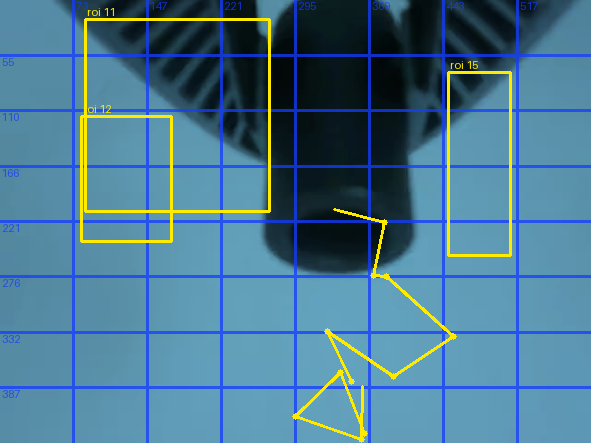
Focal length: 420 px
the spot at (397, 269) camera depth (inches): 10.5
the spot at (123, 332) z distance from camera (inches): 10.6
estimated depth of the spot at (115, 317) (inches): 10.5
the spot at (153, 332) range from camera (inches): 10.7
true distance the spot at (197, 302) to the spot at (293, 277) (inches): 2.5
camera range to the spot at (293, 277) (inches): 10.4
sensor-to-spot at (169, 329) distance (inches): 10.7
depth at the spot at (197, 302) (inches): 10.5
